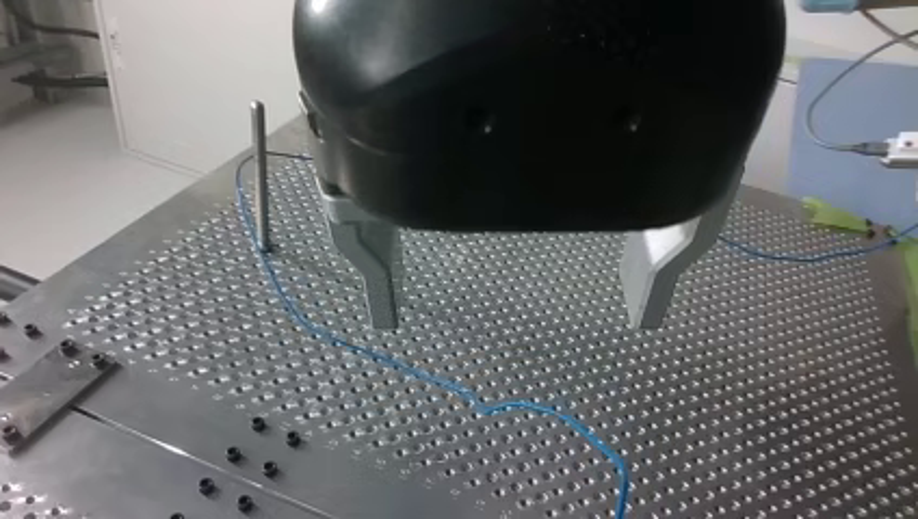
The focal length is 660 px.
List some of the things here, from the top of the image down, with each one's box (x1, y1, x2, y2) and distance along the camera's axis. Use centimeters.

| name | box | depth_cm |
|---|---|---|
| metal rod | [251, 102, 271, 253] | 57.9 |
| metal plate | [11, 160, 918, 517] | 62.2 |
| metal rod | [0, 266, 39, 303] | 61.5 |
| metal plate | [0, 344, 117, 452] | 47.8 |

